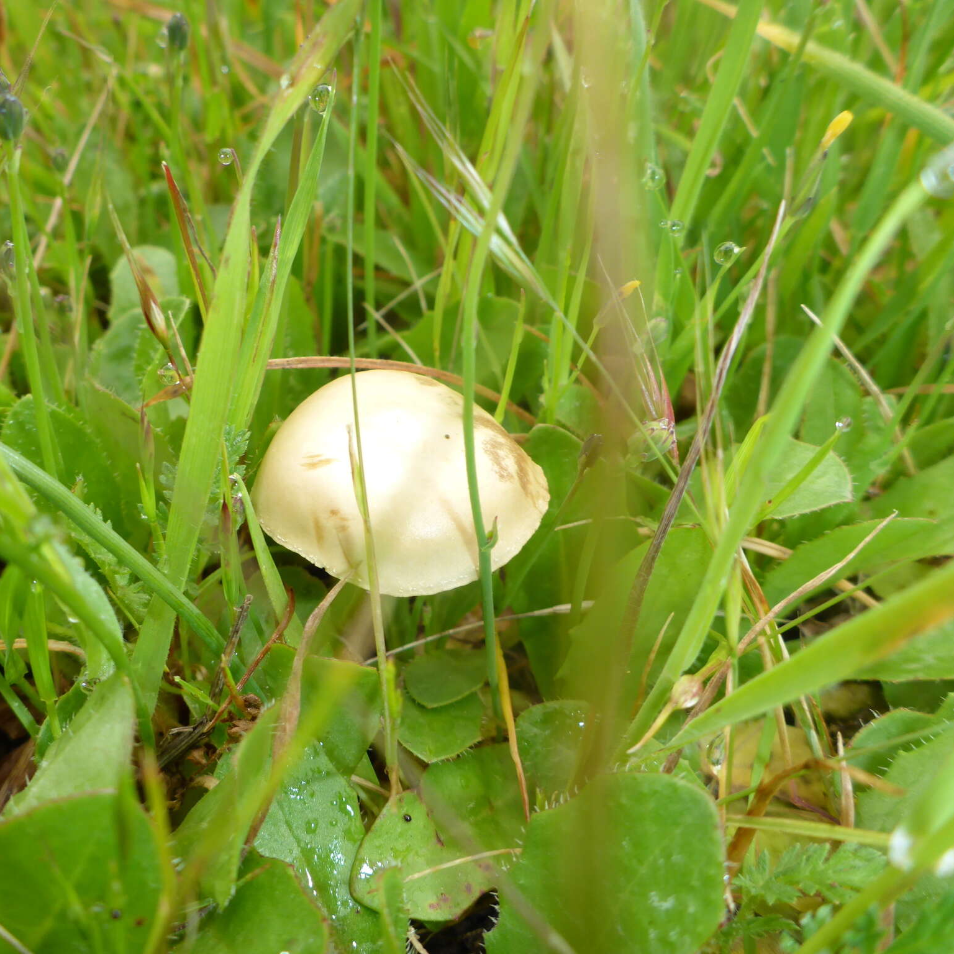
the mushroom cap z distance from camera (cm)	13
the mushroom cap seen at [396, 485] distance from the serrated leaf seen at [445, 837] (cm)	4
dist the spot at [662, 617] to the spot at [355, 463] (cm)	4
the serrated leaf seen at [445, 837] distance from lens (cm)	12
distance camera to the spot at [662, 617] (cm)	14
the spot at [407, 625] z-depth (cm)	14
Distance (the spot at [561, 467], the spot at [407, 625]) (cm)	3
